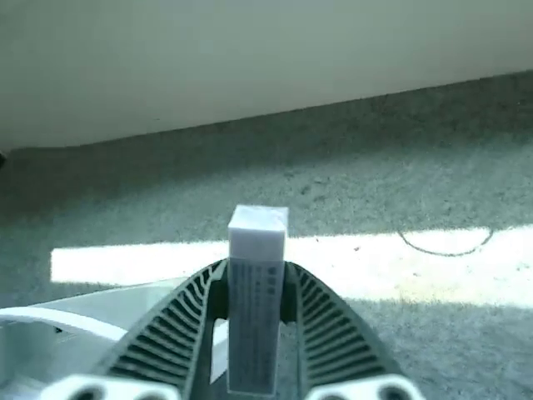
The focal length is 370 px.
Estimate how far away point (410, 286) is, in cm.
32.3
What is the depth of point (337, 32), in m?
0.416
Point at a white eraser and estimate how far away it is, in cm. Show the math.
Position in the image: (248, 289)
Endpoints: (229, 298), (279, 302)
Apparent size = sqrt((279 - 229)**2 + (302 - 298)**2) = 50 px
Real size ~ 1.6 cm
Distance from the camera = focal length * real size / apparent size = 370 * 1.6 / 50 = 11.8 cm
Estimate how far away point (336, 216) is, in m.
0.389
